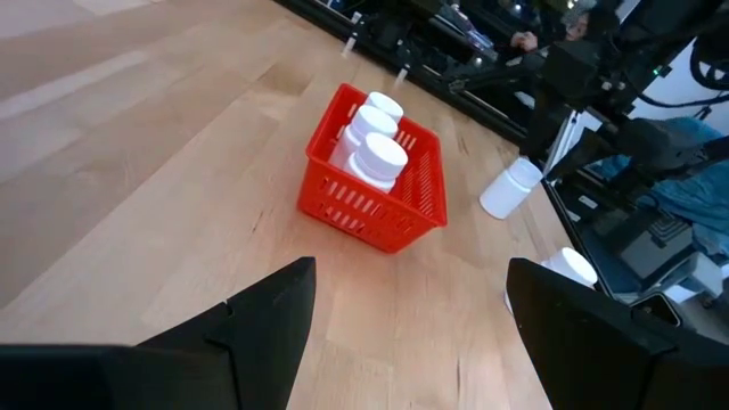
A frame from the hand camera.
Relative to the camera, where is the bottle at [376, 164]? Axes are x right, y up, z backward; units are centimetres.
(0.6, 3.3, -27.4)
